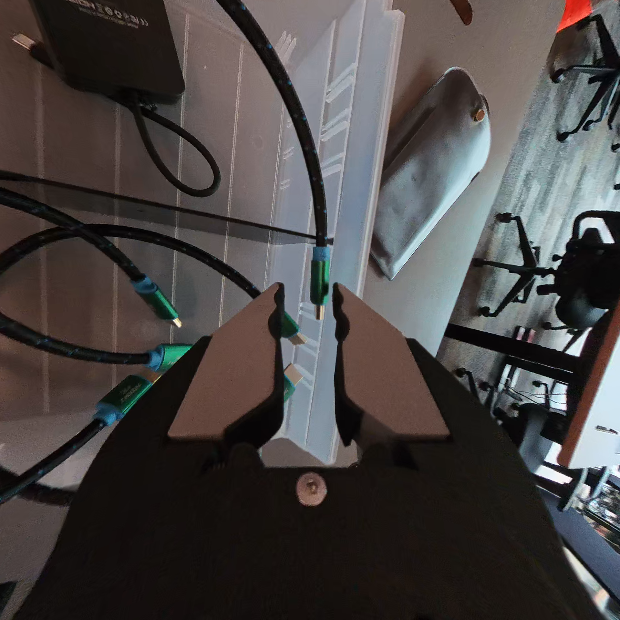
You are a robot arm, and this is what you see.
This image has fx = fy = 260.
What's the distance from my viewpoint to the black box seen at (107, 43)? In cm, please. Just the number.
13.4
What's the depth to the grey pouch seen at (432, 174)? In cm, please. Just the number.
27.7
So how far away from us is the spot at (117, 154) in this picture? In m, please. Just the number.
0.161
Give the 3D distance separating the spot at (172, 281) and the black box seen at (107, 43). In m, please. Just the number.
0.129
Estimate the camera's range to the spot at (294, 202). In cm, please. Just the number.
19.6
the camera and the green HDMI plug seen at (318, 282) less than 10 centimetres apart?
no
